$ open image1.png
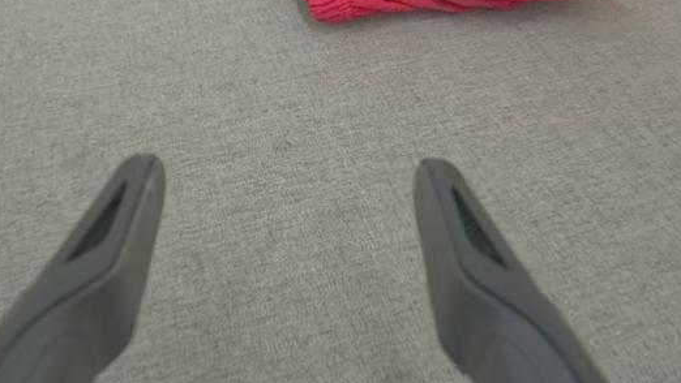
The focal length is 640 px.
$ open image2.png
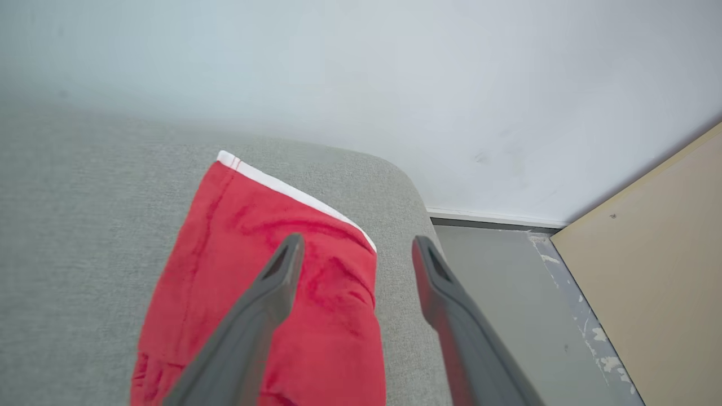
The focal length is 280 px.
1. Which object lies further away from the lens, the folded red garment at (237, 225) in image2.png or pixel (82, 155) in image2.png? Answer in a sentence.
Comparing pixel (82, 155) in image2.png and the folded red garment at (237, 225) in image2.png, the more distant object is pixel (82, 155) in image2.png.
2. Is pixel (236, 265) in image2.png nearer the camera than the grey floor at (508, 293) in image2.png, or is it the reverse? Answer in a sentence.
Looking at pixel (236, 265) in image2.png and the grey floor at (508, 293) in image2.png, what sits nearer the lens is pixel (236, 265) in image2.png.
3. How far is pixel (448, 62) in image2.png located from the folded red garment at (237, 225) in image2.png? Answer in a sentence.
Pixel (448, 62) in image2.png and the folded red garment at (237, 225) in image2.png are 0.403 m apart.
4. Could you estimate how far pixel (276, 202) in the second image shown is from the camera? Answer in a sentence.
The camera depth at pixel (276, 202) in the second image shown is 0.233 m.
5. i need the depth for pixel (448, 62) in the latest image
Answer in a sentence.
Pixel (448, 62) in the latest image sits 0.435 m from the camera.
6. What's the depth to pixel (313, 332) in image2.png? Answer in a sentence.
Measured from the camera, pixel (313, 332) in image2.png is 0.182 m away.
